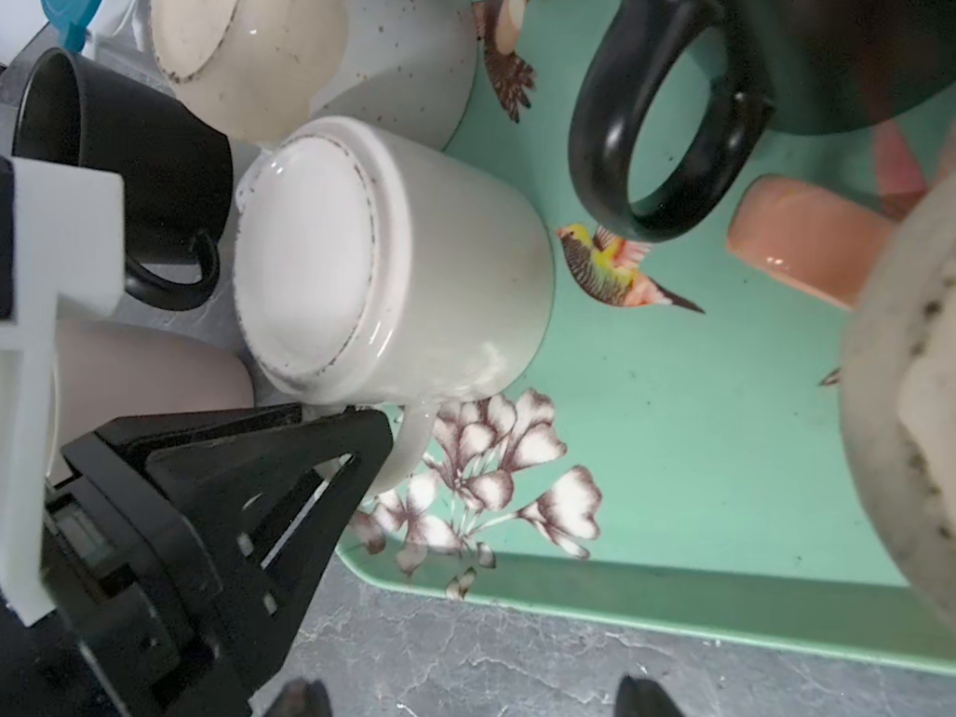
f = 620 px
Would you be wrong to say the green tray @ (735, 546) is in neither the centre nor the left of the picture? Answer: No.
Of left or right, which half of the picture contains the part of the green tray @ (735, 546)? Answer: Right.
